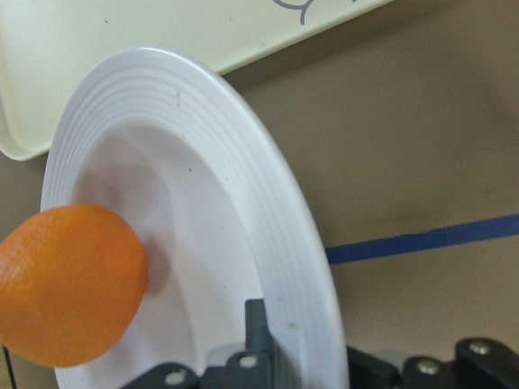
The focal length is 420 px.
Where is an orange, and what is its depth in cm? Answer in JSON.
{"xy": [60, 288], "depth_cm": 19.4}
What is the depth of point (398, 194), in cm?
22.3
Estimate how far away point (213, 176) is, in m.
0.157
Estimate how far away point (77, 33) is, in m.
0.312
